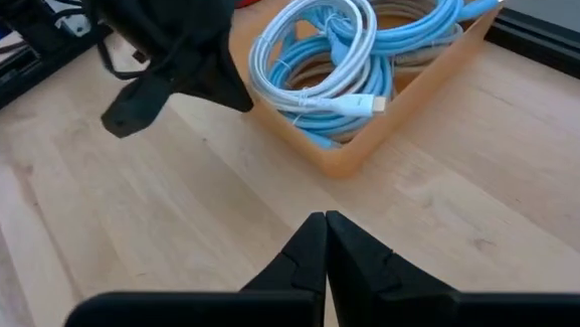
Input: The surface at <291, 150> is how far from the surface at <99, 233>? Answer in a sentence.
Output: The straight-line distance between the surface at <99, 233> and the surface at <291, 150> is 22.1 centimeters.
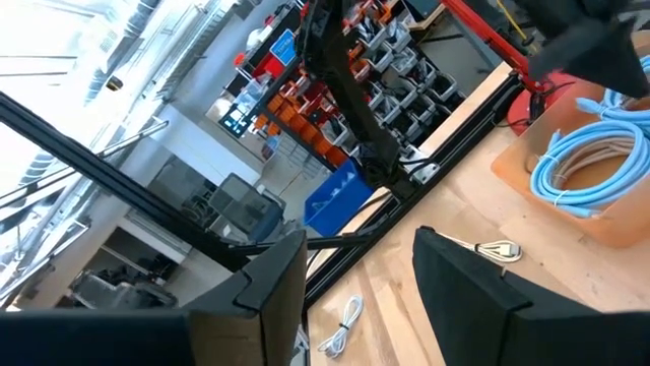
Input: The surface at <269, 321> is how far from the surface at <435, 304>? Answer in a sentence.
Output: The straight-line distance between the surface at <435, 304> and the surface at <269, 321> is 4.8 centimeters.
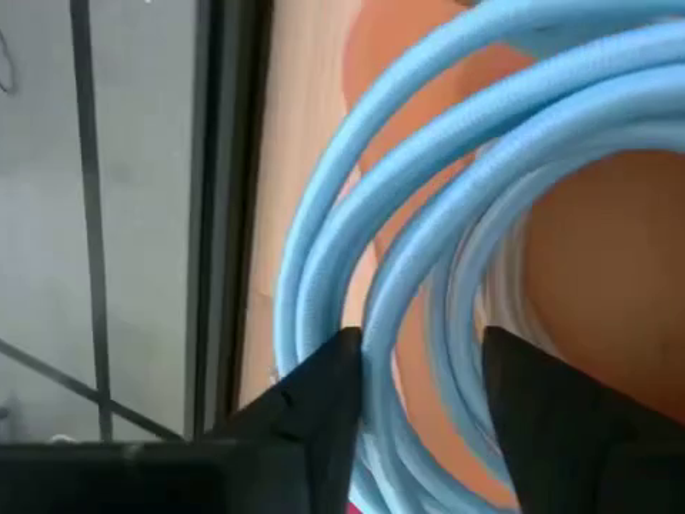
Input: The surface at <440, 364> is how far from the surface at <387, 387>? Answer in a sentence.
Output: The straight-line distance between the surface at <387, 387> and the surface at <440, 364> is 2.9 centimeters.
